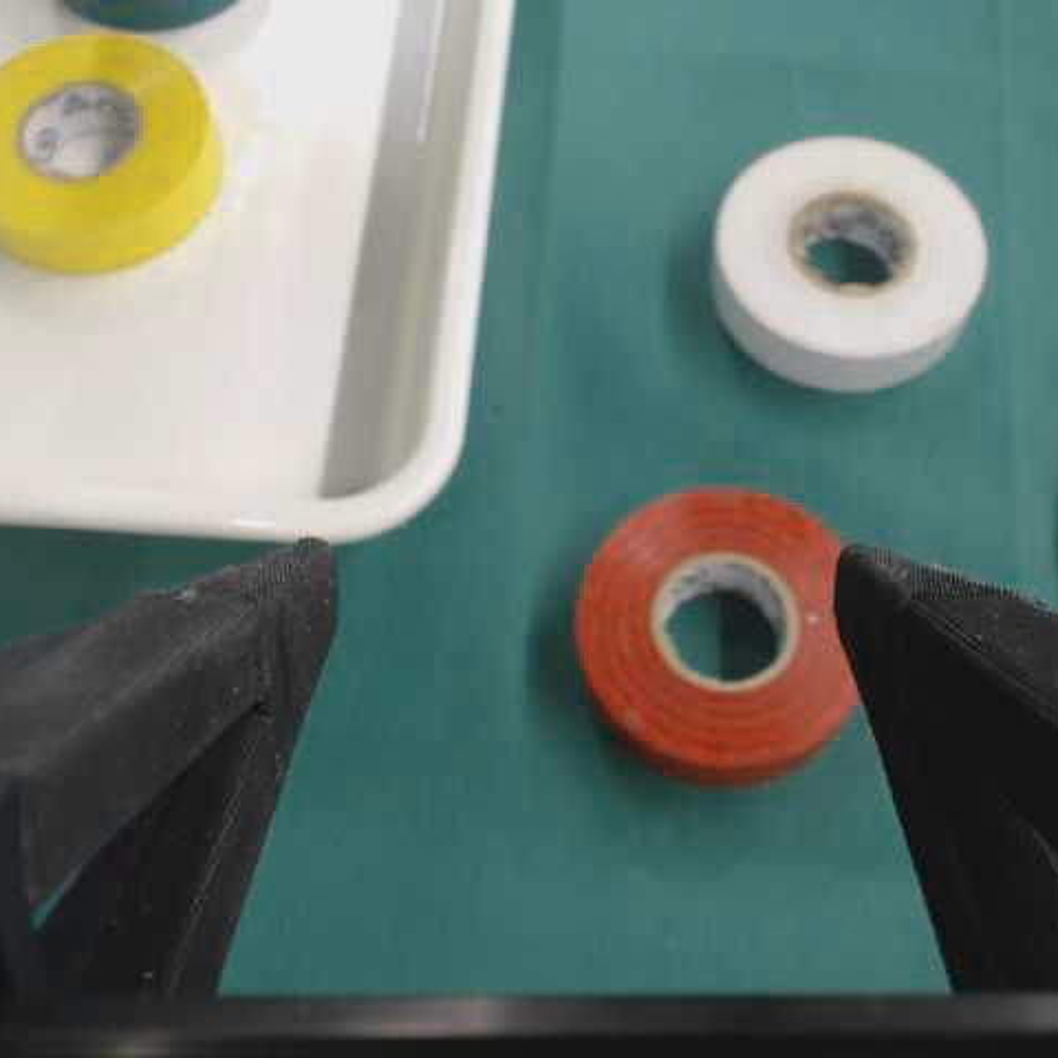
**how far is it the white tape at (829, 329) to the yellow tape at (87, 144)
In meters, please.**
approx. 0.229 meters

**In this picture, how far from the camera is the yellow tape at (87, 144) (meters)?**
approx. 0.422 meters

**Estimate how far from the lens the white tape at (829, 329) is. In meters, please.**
approx. 0.387 meters

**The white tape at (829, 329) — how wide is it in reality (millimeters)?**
approx. 76 millimeters

